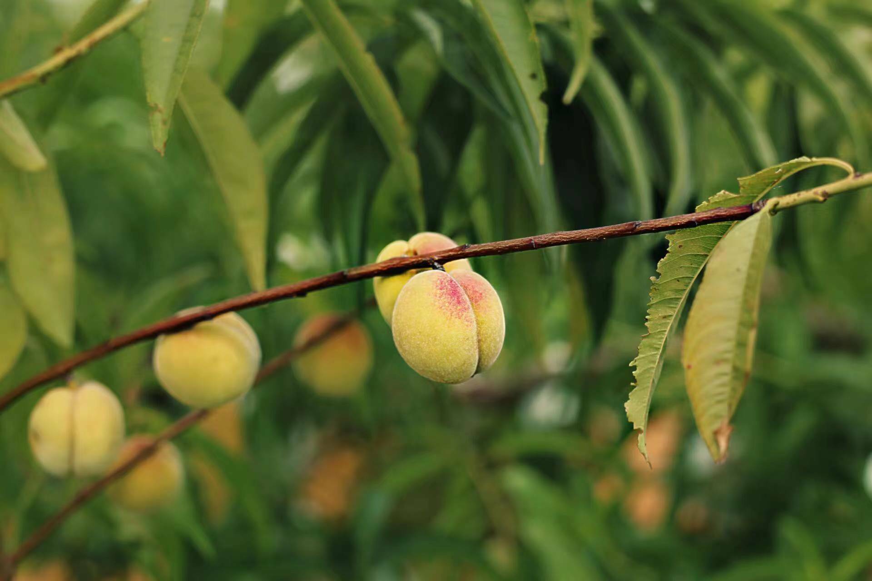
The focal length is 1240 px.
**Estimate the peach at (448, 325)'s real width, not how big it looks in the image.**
roughly 49 mm

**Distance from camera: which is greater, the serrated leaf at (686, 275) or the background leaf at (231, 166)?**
the background leaf

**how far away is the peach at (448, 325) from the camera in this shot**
roughly 523 mm

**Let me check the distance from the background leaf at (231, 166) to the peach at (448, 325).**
roughly 200 mm

